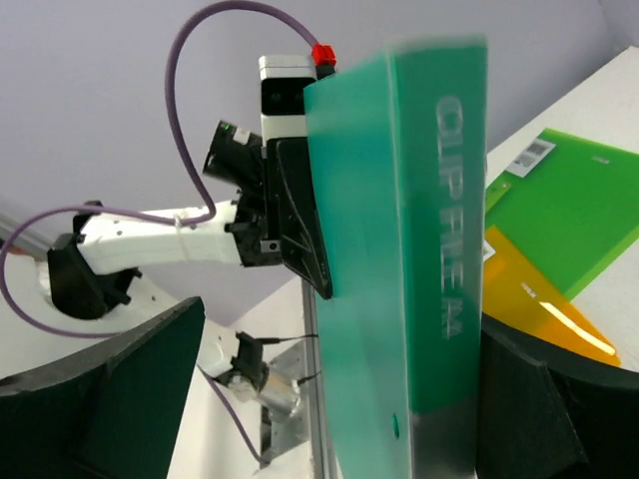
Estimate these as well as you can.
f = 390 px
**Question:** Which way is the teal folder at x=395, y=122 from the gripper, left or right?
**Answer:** right

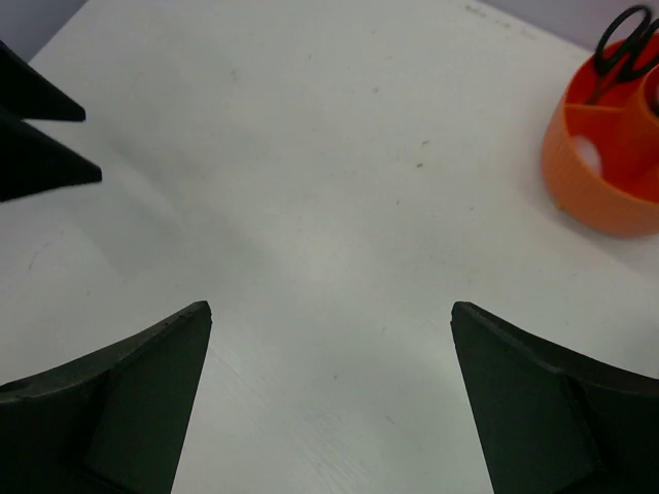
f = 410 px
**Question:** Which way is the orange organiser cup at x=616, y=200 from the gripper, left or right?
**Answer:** right

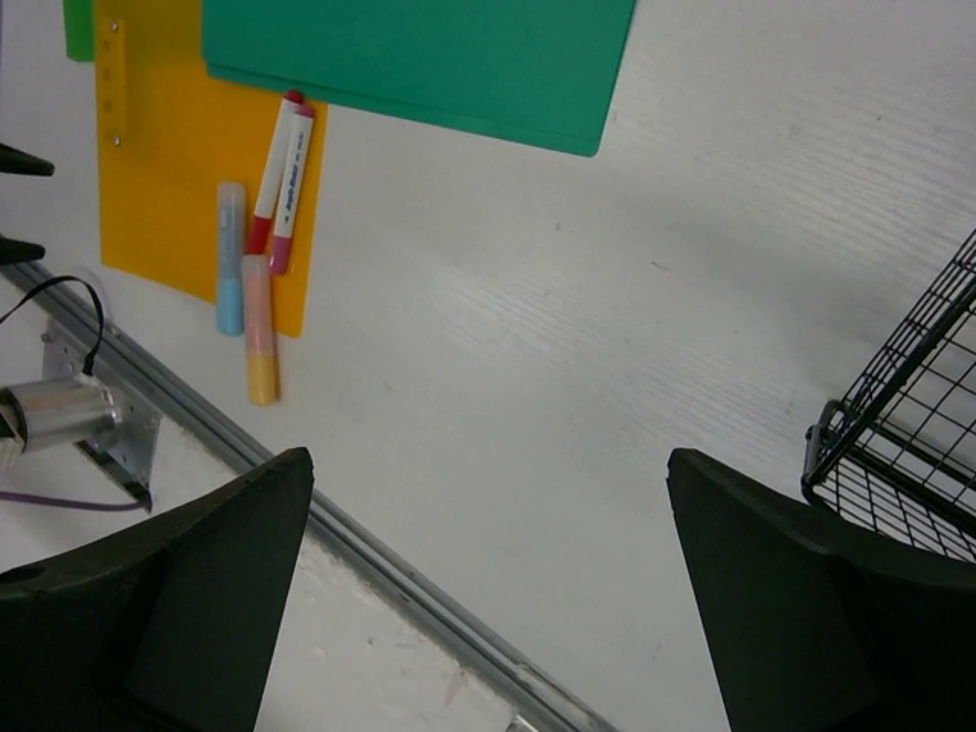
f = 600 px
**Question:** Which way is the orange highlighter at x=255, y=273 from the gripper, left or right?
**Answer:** left

